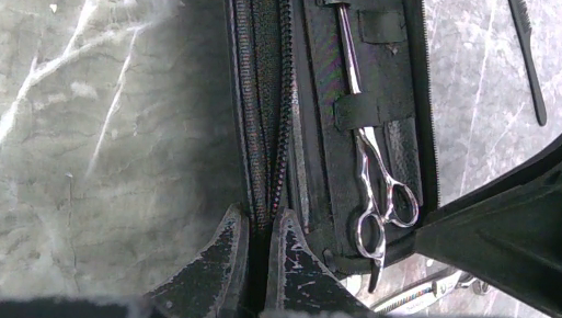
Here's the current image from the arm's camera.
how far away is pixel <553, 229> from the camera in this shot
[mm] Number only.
208
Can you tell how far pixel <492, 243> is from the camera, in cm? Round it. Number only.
23
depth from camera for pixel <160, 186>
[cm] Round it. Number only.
19
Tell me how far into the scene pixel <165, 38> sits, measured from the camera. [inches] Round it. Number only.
8
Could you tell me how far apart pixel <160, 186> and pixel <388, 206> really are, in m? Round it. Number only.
0.13
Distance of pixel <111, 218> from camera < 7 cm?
No.
